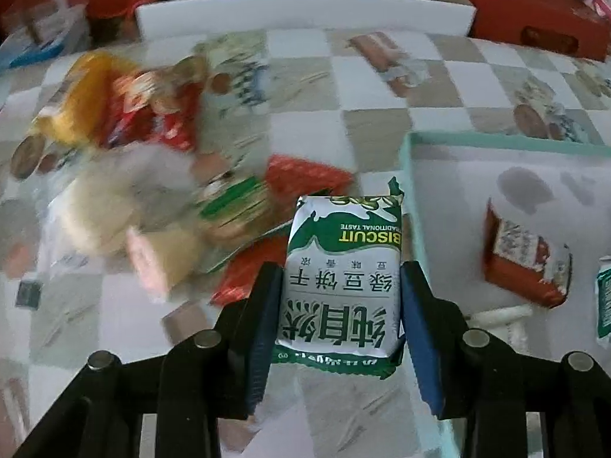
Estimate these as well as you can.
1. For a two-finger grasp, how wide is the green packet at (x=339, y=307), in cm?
3.8
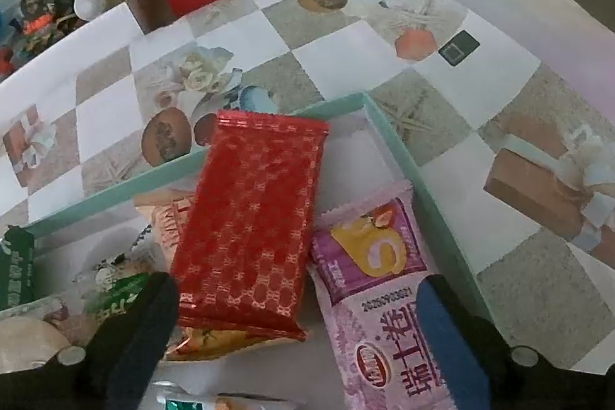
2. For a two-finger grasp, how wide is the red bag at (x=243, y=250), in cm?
5.5
